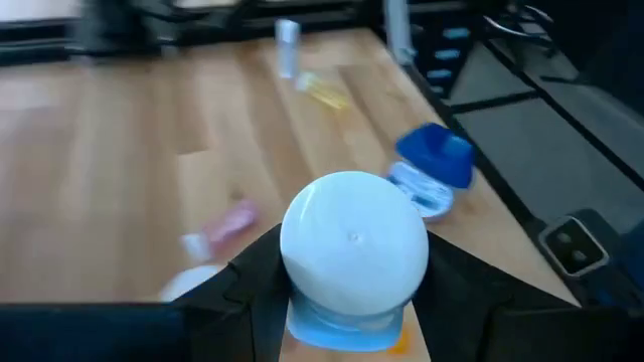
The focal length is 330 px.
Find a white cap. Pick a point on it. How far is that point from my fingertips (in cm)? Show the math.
Where the fingertips would meet: pixel (354, 240), depth ≈ 11.0 cm
White cap: pixel (354, 245), depth ≈ 8.3 cm
Ahead = object depth - fingertip depth = 8.3 - 11.0 = -2.7 cm
Right of the fingertips ≈ -0.2 cm
Down from the fingertips ≈ -0.3 cm
Distance = sqrt(ahead^2 + right^2 + down^2) = sqrt((-2.7)^2 + (-0.2)^2 + (-0.3)^2) = 2.7 cm
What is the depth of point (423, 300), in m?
0.088
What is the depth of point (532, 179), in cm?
149.6
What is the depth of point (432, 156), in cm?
26.1
